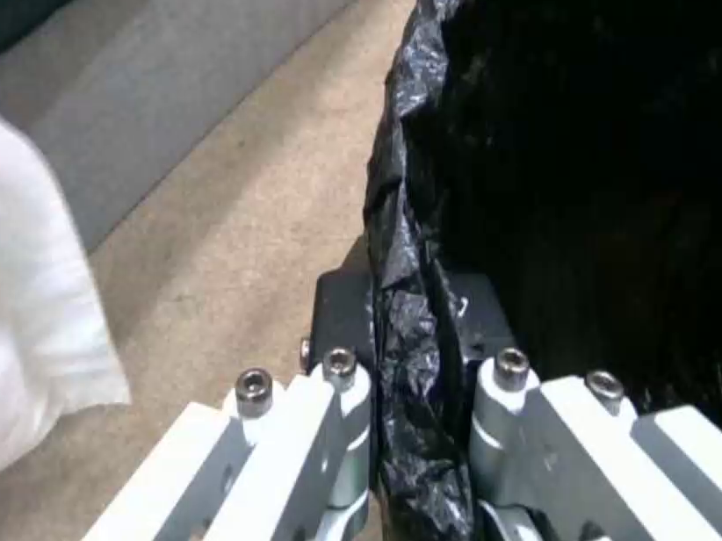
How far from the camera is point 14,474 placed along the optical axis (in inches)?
13.69

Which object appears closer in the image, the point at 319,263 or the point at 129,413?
the point at 129,413

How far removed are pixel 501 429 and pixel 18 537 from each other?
15.79 inches

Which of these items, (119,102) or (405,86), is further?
(119,102)

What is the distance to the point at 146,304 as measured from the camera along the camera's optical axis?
41.4 cm

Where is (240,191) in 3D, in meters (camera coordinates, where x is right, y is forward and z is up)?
(-0.133, 0.472, 0.066)

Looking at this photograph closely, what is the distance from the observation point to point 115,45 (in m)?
0.345

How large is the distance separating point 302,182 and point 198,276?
134mm

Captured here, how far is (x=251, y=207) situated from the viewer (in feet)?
1.512

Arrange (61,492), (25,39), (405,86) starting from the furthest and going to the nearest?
(61,492) → (25,39) → (405,86)

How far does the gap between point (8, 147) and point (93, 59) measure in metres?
0.226

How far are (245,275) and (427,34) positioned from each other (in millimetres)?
327

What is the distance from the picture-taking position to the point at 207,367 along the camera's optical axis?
38.5cm

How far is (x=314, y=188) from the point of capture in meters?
0.472

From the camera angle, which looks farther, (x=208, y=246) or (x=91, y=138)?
(x=208, y=246)

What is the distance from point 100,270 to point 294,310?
0.665ft

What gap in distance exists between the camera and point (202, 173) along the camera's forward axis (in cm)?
48.1

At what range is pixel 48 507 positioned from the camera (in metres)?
0.336

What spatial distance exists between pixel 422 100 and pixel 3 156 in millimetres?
144

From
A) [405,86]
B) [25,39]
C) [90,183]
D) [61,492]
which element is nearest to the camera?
[405,86]

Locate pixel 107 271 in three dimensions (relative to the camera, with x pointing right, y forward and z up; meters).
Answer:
(-0.255, 0.429, -0.001)

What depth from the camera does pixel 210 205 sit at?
1.516 feet

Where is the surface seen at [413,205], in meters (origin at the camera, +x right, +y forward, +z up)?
(0.014, 0.118, 0.013)
